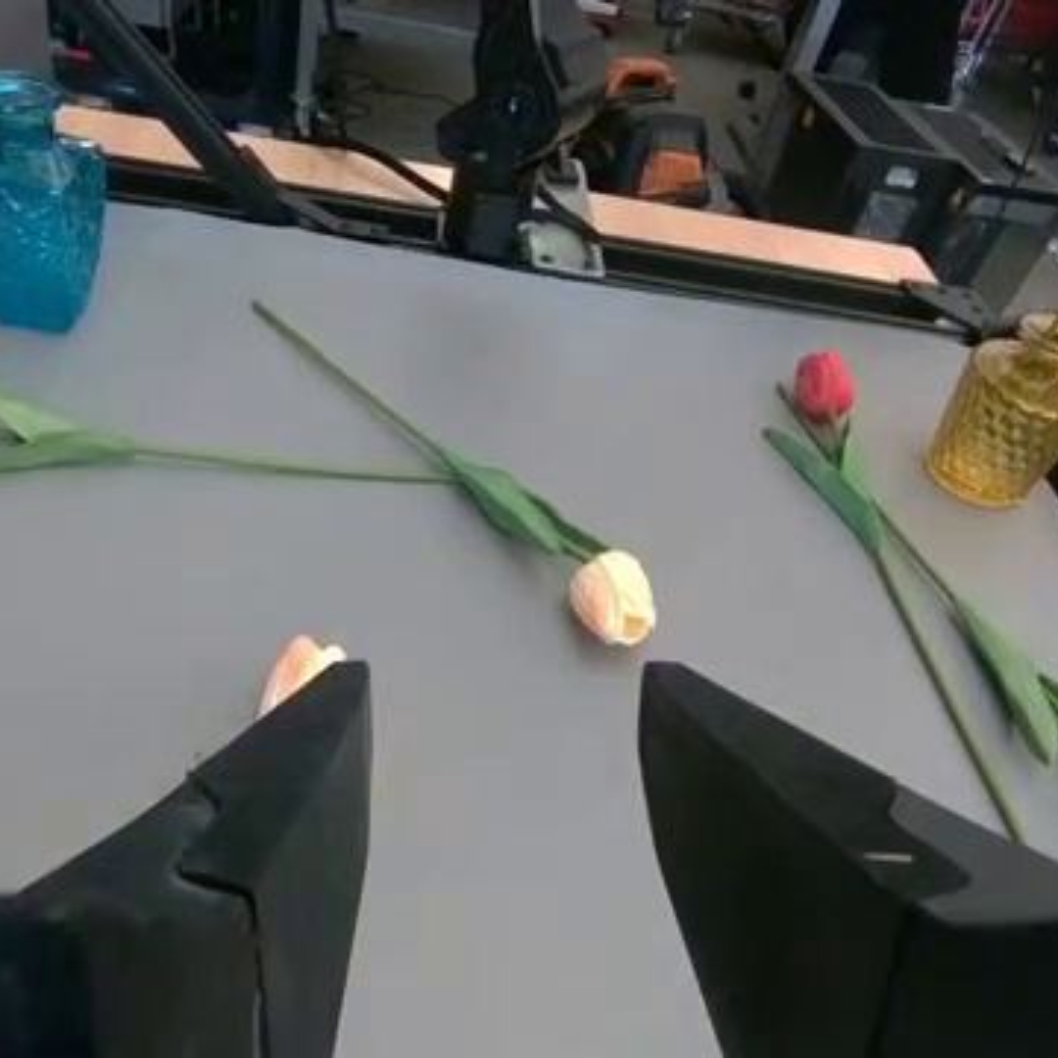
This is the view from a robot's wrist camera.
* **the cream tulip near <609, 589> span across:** 0.036m
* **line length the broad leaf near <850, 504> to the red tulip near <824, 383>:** 0.095m
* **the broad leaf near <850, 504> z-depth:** 0.523m
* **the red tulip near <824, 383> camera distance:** 0.580m
